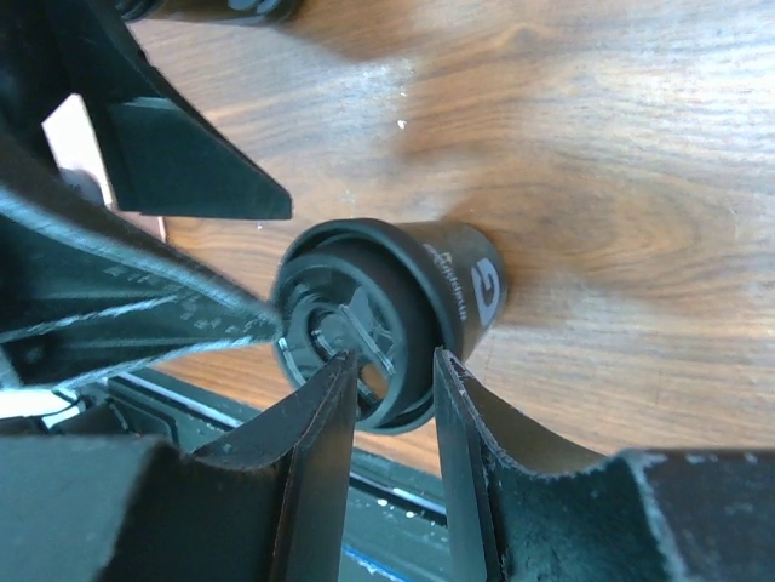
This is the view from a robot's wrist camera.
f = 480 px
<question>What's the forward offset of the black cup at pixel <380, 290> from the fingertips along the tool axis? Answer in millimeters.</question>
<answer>21</answer>
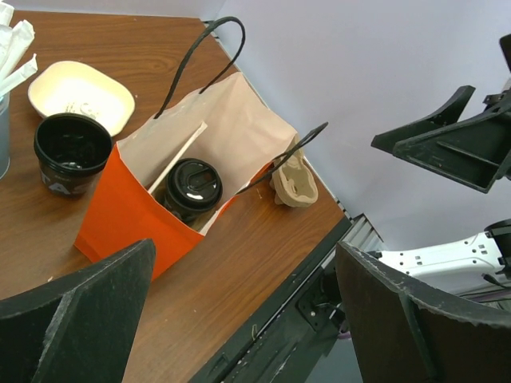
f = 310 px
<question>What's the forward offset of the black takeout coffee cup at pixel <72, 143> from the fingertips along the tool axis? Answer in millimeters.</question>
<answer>268</answer>
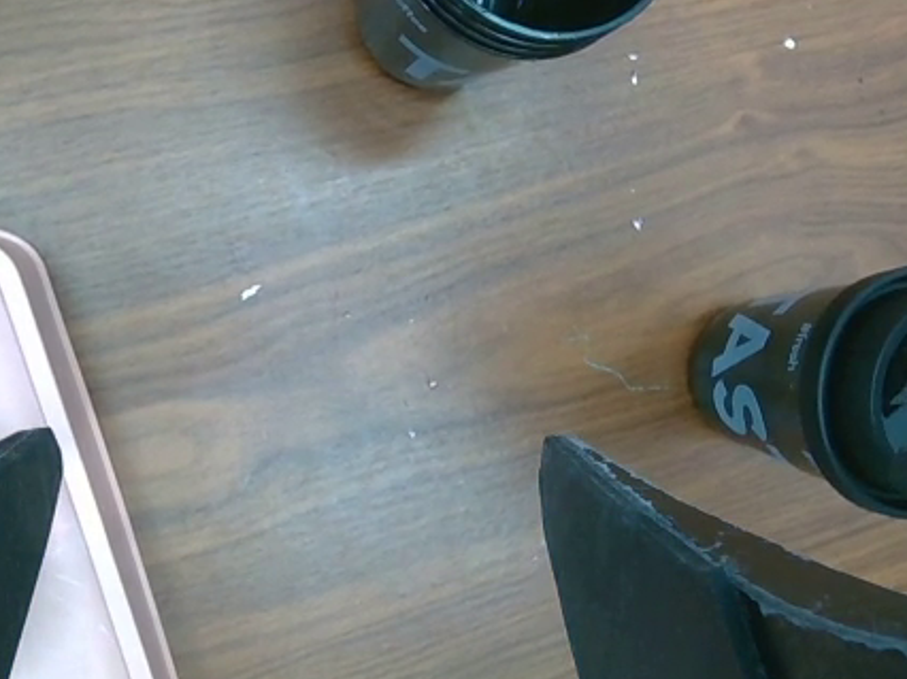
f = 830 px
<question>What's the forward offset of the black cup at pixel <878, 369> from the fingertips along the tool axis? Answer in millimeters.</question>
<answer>87</answer>
